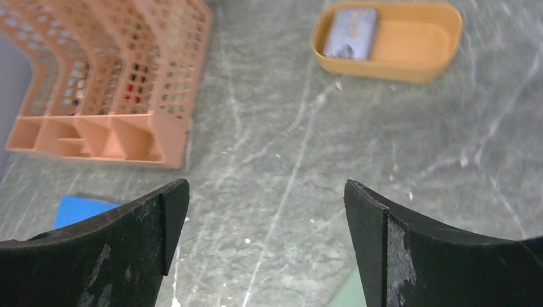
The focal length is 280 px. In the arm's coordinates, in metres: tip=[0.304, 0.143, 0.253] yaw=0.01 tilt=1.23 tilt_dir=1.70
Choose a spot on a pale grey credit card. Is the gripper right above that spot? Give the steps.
Pale grey credit card: at (349, 43)
Where the gripper would land: (332, 225)
Offset right in the image: about 0.047 m
Offset up in the image: about 0.251 m
Image right, in the arm's axes = (cos(yaw), sin(yaw)) = (cos(0.01), sin(0.01)) = (1.000, 0.010)
Image up, in the arm's axes = (-sin(yaw), cos(yaw)) = (-0.010, 1.000)
Move = offset right * image right + offset up * image up = 0.047 * (1.000, 0.010) + 0.251 * (-0.010, 1.000) = (0.044, 0.251) m
New position = tip + move = (0.304, 0.143) + (0.044, 0.251) = (0.348, 0.394) m
Length of the move = sqrt(0.044^2 + 0.251^2) = 0.255 m
Lined up (within 0.02 m)? 0.255 >= 0.02, so no
